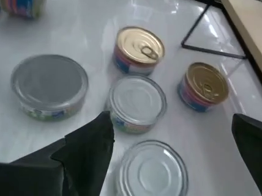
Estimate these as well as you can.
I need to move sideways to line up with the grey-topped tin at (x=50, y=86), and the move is 14.7cm left.
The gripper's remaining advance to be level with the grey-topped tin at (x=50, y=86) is 13.5cm.
